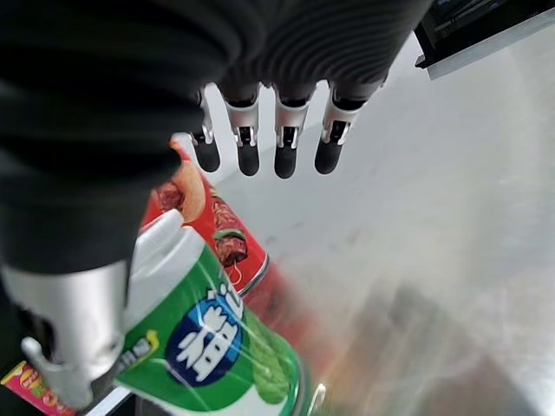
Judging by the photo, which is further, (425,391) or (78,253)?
(425,391)

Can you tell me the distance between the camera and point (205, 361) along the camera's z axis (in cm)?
9.0

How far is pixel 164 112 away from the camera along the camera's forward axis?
5.5 cm

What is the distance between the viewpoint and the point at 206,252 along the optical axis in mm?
101

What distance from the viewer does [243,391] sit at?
93 millimetres

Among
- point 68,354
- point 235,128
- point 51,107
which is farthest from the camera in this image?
point 235,128

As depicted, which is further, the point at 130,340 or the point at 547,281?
the point at 547,281

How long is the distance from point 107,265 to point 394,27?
90 millimetres

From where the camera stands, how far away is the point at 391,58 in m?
0.078

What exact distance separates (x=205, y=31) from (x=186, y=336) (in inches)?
3.26

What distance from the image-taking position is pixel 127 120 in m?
0.051

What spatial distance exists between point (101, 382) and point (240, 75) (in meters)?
0.104

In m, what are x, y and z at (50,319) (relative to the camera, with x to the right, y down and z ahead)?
(-0.052, 0.024, 0.067)

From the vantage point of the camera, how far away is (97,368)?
0.081 metres

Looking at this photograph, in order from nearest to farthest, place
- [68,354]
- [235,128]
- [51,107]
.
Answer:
[51,107], [68,354], [235,128]

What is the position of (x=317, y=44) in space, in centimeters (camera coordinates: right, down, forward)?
(1.4, -4.5, 7.0)

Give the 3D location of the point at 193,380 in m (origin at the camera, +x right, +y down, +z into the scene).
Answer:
(-0.023, 0.051, 0.088)

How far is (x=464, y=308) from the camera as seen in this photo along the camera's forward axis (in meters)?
0.222

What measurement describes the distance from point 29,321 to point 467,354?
256mm

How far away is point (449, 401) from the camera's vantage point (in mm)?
188

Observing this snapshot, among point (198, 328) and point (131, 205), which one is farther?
point (198, 328)

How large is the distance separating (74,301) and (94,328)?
0.011m
